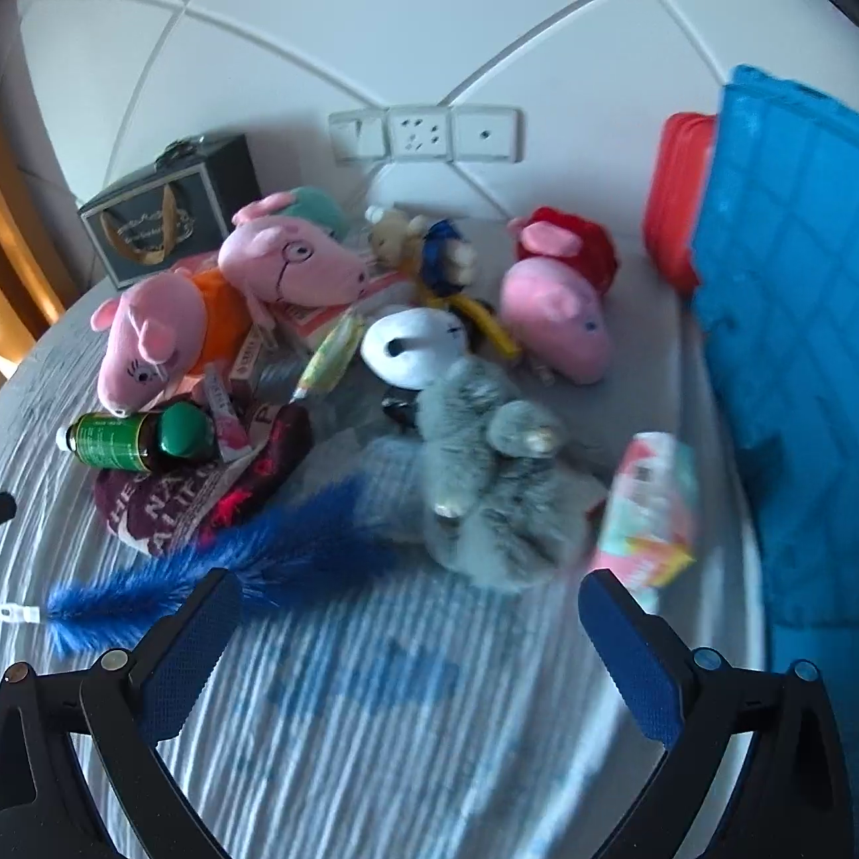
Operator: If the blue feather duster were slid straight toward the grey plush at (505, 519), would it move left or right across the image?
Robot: right
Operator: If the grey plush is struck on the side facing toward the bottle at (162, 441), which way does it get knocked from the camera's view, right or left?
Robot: right
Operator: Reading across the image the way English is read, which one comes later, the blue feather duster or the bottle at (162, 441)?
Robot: the blue feather duster
